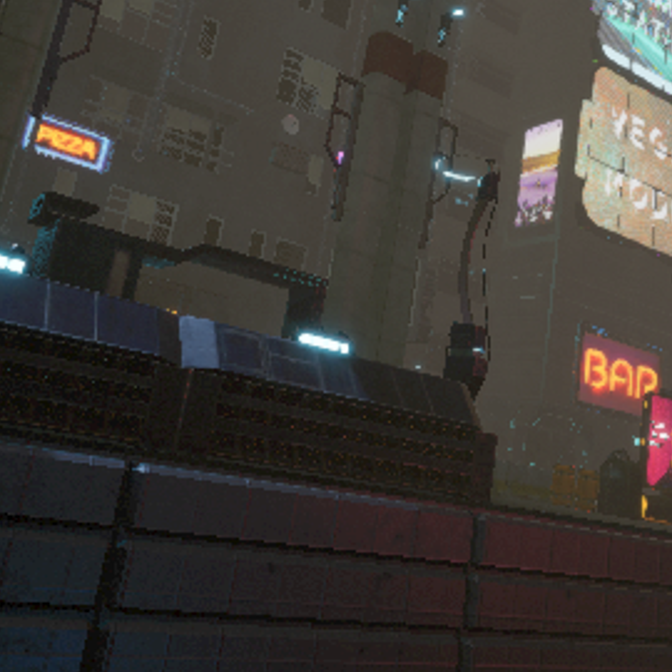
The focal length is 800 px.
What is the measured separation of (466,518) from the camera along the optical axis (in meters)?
13.5

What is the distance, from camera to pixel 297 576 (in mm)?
11786

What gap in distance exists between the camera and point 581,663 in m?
14.9

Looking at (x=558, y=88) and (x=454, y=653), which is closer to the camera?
(x=454, y=653)

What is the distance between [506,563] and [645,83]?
84.4 feet

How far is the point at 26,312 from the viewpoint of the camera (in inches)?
411

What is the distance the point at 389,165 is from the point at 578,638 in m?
10.2

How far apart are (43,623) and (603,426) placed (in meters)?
25.0

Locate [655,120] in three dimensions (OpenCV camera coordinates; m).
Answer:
(13.50, -9.24, 33.08)

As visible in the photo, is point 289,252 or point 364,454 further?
point 289,252

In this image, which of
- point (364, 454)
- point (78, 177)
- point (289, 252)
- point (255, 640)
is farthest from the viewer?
point (289, 252)

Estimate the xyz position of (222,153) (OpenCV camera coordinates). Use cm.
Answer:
(-357, -585, 2440)

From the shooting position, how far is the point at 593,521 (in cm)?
1579

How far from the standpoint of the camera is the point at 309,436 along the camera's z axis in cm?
1255

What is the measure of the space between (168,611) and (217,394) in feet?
9.39

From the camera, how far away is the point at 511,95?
33606mm

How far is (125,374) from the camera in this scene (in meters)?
11.0

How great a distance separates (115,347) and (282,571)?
3.89m

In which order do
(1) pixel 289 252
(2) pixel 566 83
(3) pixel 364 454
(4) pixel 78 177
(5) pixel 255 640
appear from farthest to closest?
1. (2) pixel 566 83
2. (1) pixel 289 252
3. (4) pixel 78 177
4. (3) pixel 364 454
5. (5) pixel 255 640

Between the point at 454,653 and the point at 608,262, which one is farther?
the point at 608,262

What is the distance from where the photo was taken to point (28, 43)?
13791 mm

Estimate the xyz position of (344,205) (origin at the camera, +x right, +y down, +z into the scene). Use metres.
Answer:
(0.19, -3.06, 17.92)

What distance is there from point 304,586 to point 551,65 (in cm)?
2668
